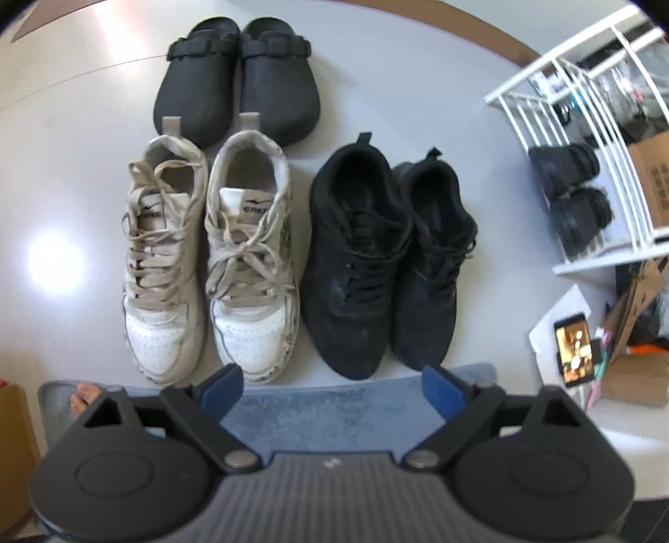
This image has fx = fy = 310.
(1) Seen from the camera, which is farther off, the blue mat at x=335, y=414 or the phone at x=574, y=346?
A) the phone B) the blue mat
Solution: A
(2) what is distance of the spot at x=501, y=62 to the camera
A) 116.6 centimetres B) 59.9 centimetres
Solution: B
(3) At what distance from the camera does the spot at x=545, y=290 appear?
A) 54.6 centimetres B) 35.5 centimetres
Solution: A
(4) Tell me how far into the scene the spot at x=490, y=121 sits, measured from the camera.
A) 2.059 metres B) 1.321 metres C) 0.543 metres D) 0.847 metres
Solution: C
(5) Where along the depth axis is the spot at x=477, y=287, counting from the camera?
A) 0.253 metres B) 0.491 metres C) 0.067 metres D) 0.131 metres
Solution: B
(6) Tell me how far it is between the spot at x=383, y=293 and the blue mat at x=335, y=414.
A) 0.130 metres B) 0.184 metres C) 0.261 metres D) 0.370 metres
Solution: B
